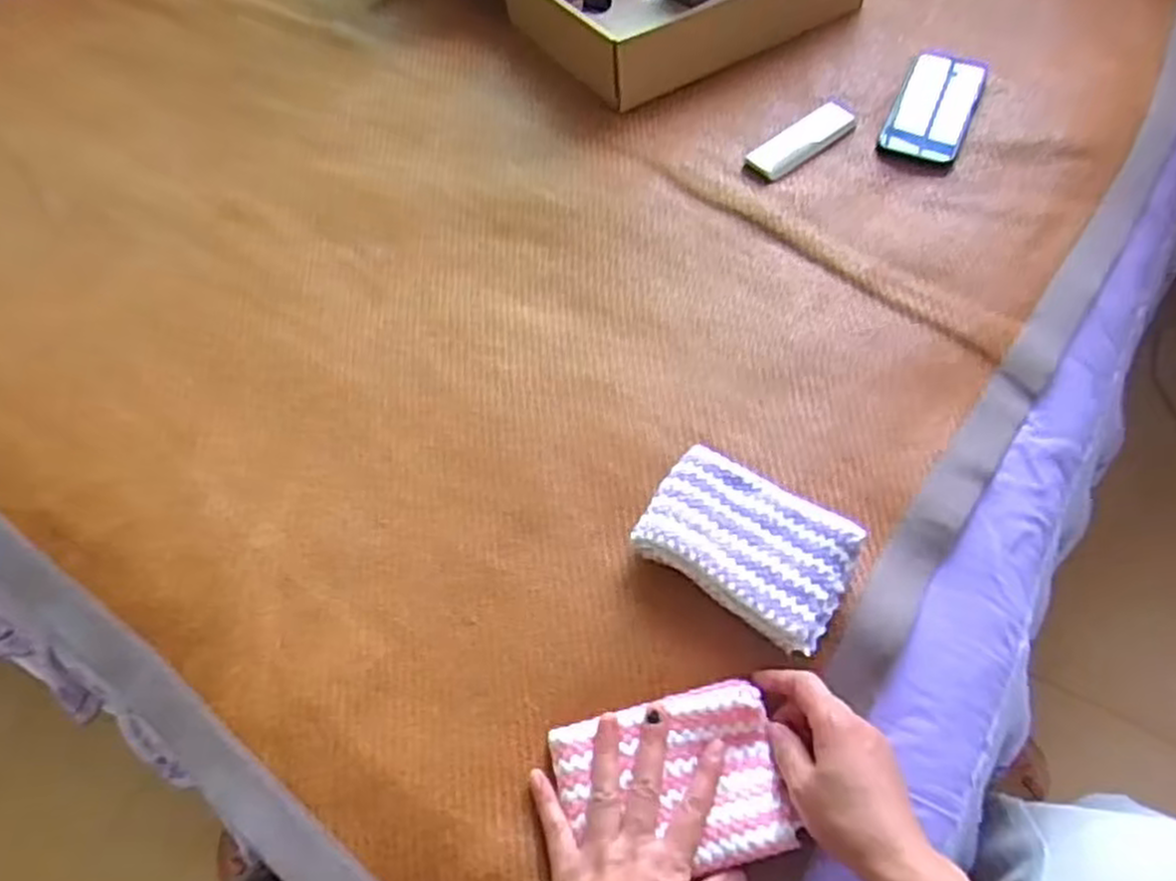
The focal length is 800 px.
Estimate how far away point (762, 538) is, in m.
0.566
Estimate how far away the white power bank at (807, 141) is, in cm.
83.0
